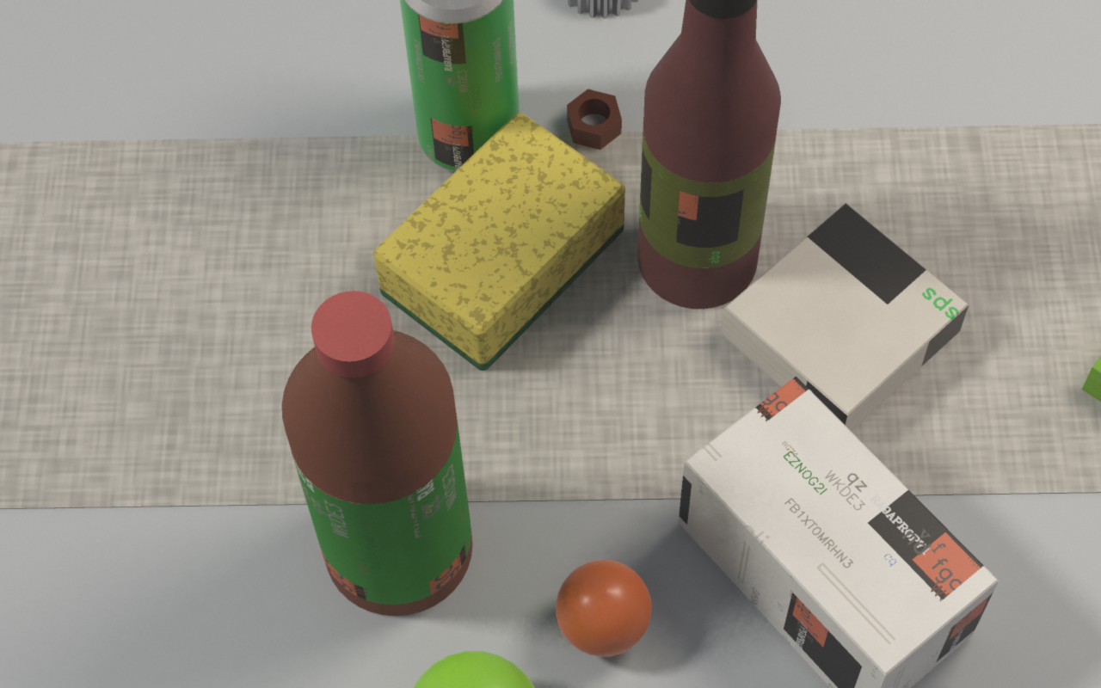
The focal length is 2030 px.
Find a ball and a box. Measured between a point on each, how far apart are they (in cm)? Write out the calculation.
Ball: at (603, 608), depth: about 88.6 cm
Box: at (832, 545), depth: about 86.8 cm
Offset in the image plane: about 10.1 cm
Depth offset = 88.6 - 86.8 = 1.8 cm
Straight-line distance = sqrt(offset in the image plane^2 + depth offset^2) = sqrt(10.1^2 + 1.8^2) = 10.3 cm
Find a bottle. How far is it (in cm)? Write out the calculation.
Location: (379, 458)
Opposite edges: (298, 474), (459, 430)
Size in the image = sqrt((459 - 298)^2 + (474 - 430)^2) = 167 px
Real size: about 6.7 cm
Distance = focal length * real size / size in the image = 2030 * 6.7 / 167 = 81.4 cm
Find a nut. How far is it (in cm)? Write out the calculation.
Location: (593, 107)
Opposite edges: (594, 90), (594, 147)
Size in the image = 147 - 90 = 57 px
Real size: about 3.0 cm
Distance = focal length * real size / size in the image = 2030 * 3.0 / 57 = 106.8 cm
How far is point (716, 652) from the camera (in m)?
0.92
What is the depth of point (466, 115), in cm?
99.2
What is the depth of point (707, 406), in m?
0.98
